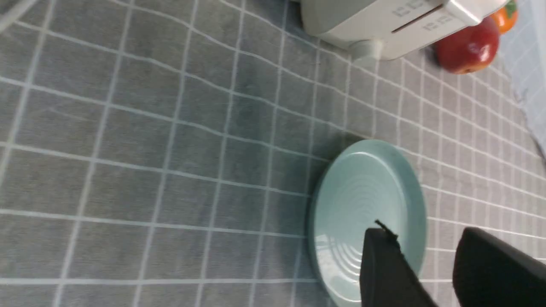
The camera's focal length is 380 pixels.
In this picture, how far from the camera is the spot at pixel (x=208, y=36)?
I'd estimate 0.319 m.
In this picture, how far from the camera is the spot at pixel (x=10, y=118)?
I'd estimate 0.225 m.
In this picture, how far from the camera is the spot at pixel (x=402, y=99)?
I'd estimate 0.504 m.
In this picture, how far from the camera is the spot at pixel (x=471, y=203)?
I'd estimate 0.602 m.
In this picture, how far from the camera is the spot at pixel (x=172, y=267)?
I'd estimate 0.280 m.
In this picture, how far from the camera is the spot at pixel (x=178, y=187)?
I'd estimate 0.288 m.
